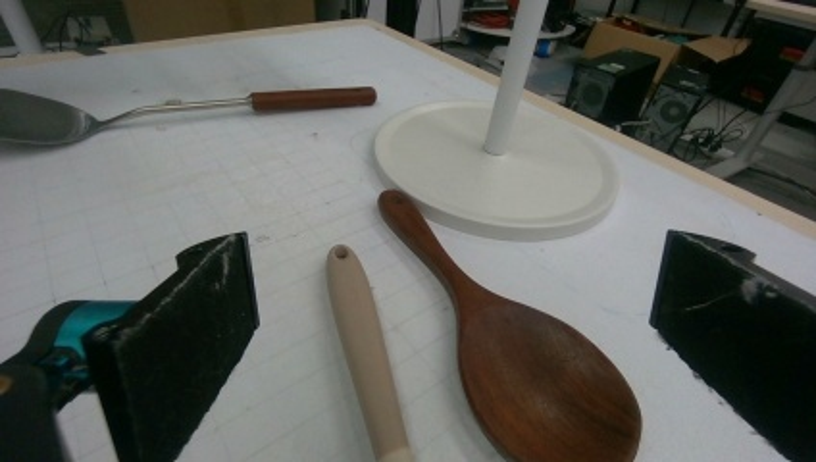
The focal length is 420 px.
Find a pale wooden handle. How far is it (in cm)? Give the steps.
Pixel: (355, 316)
Opposite edges: (348, 360), (385, 350)
Size in pixels = √((385 - 348)² + (360 - 350)²) = 38 px
Actual size ≈ 1.8 cm
Distance = focal length × actual size / size in pixels = 420 × 1.8 / 38 = 19.9 cm
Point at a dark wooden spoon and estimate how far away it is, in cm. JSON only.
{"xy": [547, 391], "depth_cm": 18.8}
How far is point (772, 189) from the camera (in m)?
1.60
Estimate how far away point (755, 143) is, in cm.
156.9
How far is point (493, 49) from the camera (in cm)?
261.8
